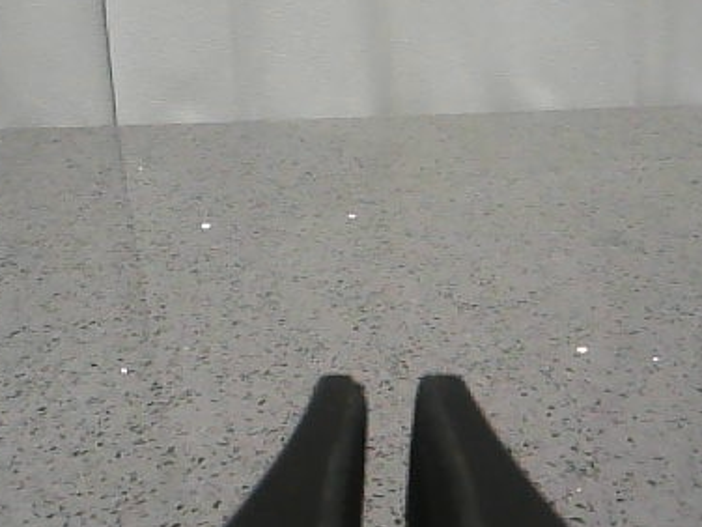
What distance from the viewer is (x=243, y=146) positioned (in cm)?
58.2

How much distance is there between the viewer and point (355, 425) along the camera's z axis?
99 mm

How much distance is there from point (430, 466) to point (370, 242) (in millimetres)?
343

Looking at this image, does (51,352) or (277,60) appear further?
(277,60)

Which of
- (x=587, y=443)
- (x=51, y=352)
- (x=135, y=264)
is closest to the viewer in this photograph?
(x=587, y=443)

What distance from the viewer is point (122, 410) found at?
0.317 meters

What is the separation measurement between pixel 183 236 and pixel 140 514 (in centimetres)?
20.3

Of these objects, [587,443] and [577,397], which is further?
[577,397]

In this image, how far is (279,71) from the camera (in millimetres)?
625

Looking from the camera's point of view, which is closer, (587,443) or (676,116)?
(587,443)

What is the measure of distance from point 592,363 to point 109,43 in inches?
16.53

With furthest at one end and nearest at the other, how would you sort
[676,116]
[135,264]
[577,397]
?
[676,116] > [135,264] > [577,397]

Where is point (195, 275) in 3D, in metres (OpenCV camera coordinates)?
(-0.068, 0.005, 0.410)

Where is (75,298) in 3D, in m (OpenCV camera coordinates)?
(-0.115, 0.014, 0.396)

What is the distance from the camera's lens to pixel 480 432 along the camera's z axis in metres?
0.098

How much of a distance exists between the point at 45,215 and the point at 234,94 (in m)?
0.189

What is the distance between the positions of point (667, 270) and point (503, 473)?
0.328 meters

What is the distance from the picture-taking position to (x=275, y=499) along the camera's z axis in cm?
8.5

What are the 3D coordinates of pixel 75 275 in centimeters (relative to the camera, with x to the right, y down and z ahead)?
(-12.1, 0.5, 41.5)

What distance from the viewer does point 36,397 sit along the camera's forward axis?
1.074 ft

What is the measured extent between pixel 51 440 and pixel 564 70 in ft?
1.483

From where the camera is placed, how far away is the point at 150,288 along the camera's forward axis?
1.314ft

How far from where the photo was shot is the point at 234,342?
0.354 m
